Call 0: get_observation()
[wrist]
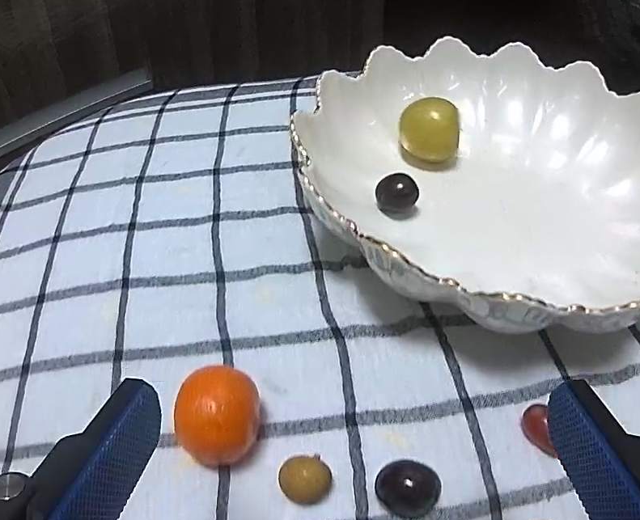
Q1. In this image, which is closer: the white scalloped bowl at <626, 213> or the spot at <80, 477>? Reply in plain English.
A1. The closer one is the spot at <80, 477>.

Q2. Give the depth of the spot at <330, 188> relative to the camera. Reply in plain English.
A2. Looks like 30.0 cm.

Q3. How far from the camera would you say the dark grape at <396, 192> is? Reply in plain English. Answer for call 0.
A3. Somewhere near 31.0 cm.

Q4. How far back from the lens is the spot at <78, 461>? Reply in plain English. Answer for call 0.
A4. I'd say 7.7 cm.

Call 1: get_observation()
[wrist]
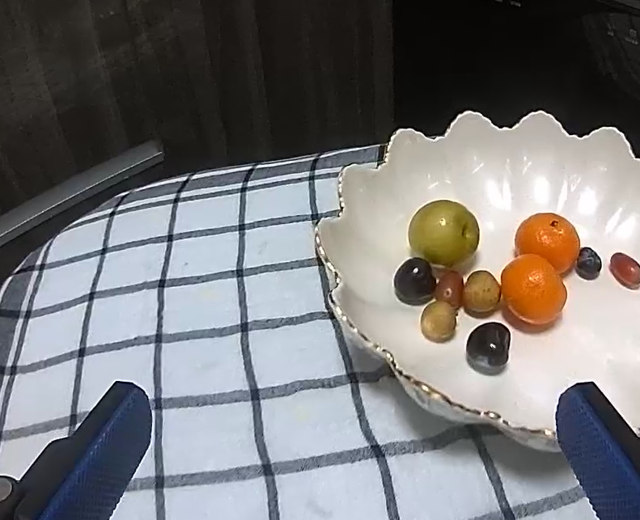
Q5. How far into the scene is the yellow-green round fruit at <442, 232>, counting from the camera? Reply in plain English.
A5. The depth is 31.7 cm.

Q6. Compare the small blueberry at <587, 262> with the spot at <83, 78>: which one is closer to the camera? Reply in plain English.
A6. The closer one is the small blueberry at <587, 262>.

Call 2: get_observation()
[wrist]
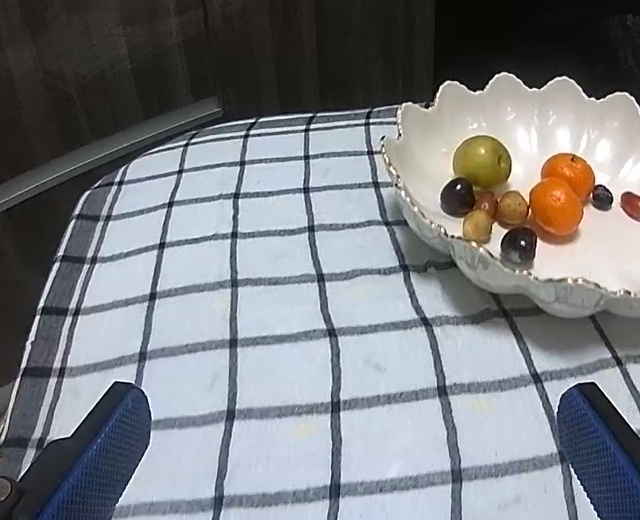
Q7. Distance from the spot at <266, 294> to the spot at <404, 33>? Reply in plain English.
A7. Roughly 68.3 cm.

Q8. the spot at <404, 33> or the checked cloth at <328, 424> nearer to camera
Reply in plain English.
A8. Should be the checked cloth at <328, 424>.

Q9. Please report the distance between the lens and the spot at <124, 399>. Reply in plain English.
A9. About 10.1 cm.

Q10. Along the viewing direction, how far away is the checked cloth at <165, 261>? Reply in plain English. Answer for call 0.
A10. Approximately 31.1 cm.

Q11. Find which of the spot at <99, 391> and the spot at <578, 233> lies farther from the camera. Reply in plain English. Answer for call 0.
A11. The spot at <578, 233> is more distant.

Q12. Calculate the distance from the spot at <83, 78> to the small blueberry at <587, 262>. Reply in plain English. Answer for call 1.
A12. About 57.5 cm.

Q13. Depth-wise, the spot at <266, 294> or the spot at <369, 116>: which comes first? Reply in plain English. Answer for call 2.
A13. The closer one is the spot at <266, 294>.

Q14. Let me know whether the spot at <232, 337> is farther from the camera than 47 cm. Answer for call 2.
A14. no

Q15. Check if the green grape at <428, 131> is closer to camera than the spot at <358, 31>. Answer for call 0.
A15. yes

